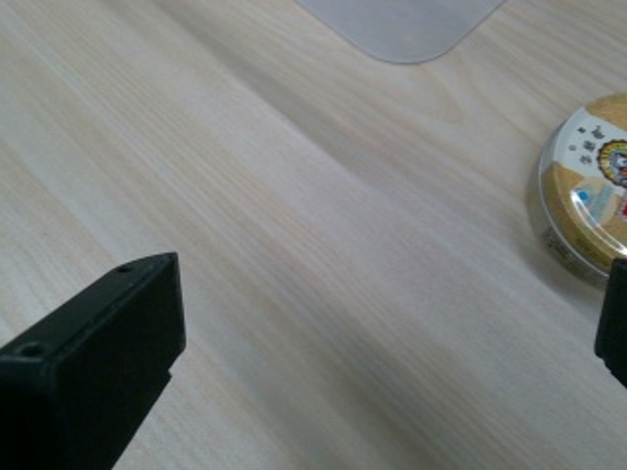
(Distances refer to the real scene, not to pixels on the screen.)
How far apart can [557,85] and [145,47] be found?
7.00 inches

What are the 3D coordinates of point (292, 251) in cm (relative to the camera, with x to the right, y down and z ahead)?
(-0.7, 0.6, 15.6)

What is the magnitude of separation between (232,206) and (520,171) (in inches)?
4.40

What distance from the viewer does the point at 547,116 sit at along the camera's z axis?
167 mm

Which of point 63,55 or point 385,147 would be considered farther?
point 63,55

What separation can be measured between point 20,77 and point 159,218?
0.306 ft

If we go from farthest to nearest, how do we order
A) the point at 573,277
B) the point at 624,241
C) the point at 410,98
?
the point at 410,98 → the point at 573,277 → the point at 624,241

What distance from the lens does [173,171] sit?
0.17 metres

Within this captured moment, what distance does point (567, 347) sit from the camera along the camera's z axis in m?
0.14

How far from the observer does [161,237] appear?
0.16m

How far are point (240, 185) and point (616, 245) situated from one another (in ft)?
0.43

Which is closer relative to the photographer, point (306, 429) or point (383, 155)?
point (306, 429)

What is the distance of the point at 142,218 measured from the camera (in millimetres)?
164

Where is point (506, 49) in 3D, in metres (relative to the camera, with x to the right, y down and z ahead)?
(0.084, -0.081, 0.179)

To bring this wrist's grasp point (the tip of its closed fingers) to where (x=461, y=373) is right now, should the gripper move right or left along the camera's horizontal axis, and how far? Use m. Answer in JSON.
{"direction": "right", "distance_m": 0.032}

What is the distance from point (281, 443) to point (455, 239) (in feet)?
0.30

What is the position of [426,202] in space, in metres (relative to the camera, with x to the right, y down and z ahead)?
(0.043, -0.012, 0.158)

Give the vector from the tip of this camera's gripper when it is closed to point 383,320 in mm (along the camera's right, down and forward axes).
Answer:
(7, 23, 34)

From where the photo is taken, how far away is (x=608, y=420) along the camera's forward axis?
0.13 meters

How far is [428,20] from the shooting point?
186mm

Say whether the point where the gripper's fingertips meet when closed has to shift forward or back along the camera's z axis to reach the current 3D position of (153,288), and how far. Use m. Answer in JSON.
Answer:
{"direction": "back", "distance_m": 0.034}

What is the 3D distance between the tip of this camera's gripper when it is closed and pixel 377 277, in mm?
40

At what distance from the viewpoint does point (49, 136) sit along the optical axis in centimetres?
17.8

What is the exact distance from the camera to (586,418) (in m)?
0.13

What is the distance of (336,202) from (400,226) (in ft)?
0.09

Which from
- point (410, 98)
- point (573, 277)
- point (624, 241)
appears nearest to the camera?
point (624, 241)
